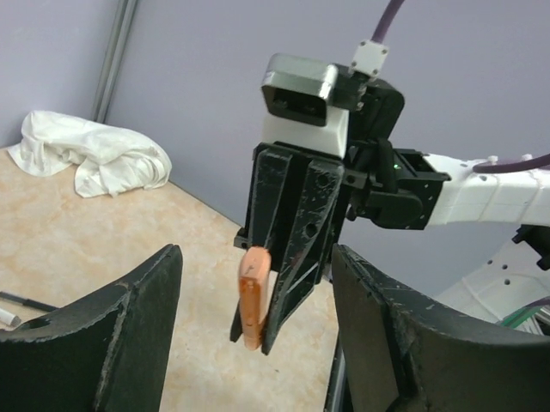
Ignoring sideways offset, the orange highlighter is ahead of the fingertips along the gripper's axis by 1 cm.
